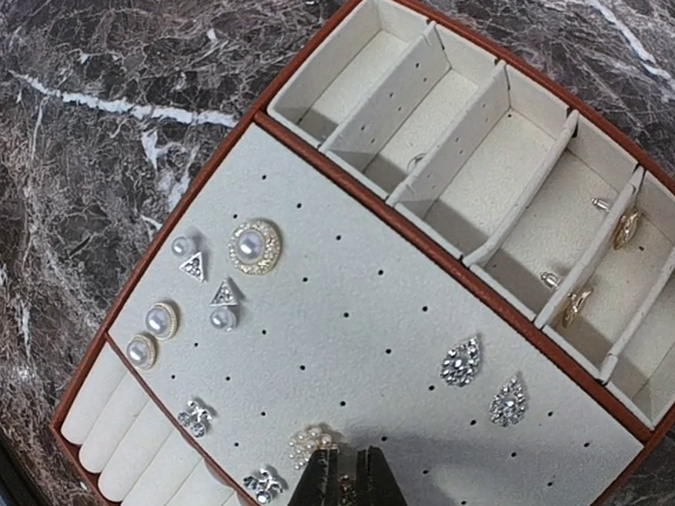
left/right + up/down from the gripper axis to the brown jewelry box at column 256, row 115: left by 1.1 inches, then up by 3.1 inches
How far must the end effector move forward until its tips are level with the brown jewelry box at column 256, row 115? approx. 2.3 inches
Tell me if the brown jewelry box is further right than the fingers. no
